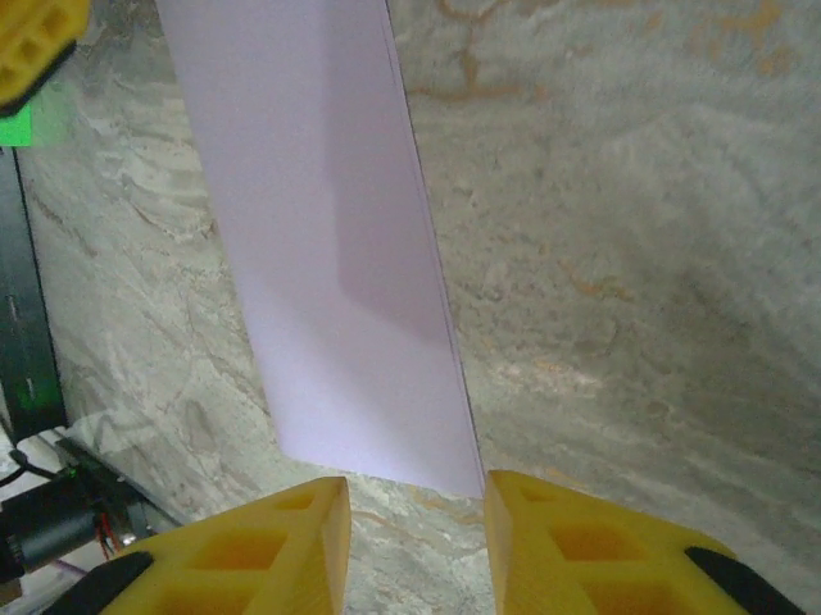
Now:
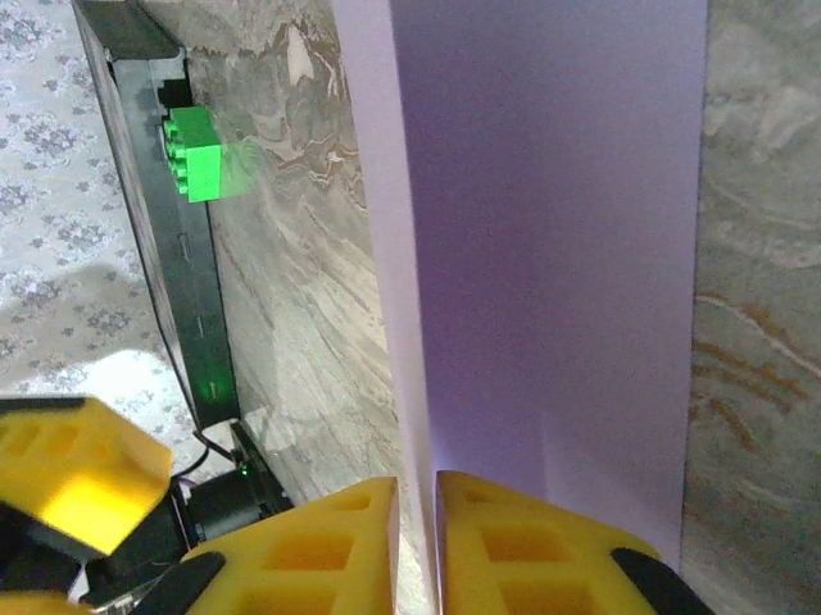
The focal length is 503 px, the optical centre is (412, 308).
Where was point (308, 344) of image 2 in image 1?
[128, 237]
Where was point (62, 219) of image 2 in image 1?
out of view
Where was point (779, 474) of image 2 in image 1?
[406, 15]
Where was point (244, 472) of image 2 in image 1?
[72, 475]
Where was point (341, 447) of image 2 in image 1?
[168, 333]
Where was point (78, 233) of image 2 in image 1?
out of view
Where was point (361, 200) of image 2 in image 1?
[157, 31]
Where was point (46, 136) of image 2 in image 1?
out of view
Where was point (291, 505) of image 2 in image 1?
[130, 488]
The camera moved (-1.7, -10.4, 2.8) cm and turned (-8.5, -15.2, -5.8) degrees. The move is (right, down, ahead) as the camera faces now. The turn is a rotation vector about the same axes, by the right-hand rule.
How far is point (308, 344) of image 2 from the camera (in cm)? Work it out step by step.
Same point in image 1: (128, 237)
Lens distortion: small
Corrected for the turn = (128, 237) rotated by (8.5, 15.2, 5.8) degrees = (289, 150)
Parallax in y = 150 - 344 = -194 px
Pixels from centre = 150 - 308 = -158 px
Depth = (focal length * move down - pixels from centre * move ahead) / parallax = (503 * (-10.4) - (-158) * 2.8) / (-194) = (-5231.2 - (-442.4)) / (-194) = -4788.8 / (-194) = 24.7 cm
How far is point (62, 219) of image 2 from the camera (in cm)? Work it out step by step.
Same point in image 1: out of view, so can't triangulate
Depth by eye ≈ 60.8 cm
